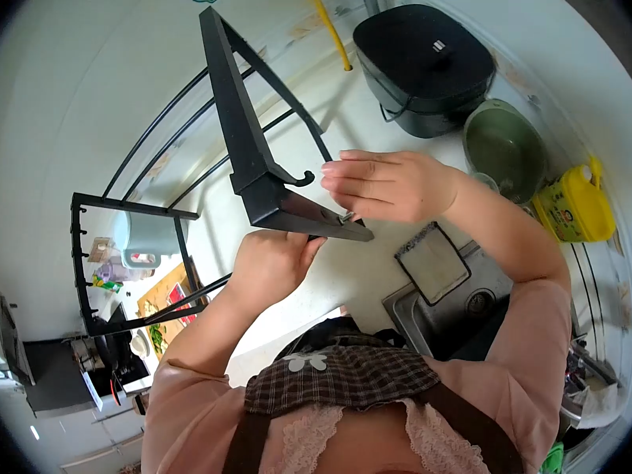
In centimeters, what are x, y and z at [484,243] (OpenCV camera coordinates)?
(19.8, 1.0, 23.5)

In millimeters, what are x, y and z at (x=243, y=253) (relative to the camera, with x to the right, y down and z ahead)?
(-85, 20, 276)

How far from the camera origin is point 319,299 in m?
0.58

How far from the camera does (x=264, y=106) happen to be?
0.62 metres

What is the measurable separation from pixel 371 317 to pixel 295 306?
0.628 feet

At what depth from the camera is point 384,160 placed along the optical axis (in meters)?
0.22

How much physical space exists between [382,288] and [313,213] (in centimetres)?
39.6

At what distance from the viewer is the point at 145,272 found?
777mm

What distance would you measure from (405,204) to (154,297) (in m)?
0.98

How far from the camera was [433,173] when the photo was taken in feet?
0.69

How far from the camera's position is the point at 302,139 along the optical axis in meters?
0.68

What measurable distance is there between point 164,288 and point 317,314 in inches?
24.11

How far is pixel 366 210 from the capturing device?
0.757 ft

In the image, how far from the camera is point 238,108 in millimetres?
143

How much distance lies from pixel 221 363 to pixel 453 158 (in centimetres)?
60.3

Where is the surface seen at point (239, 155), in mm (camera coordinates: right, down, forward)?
(-47, -50, 138)

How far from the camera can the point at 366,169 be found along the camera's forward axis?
216 mm
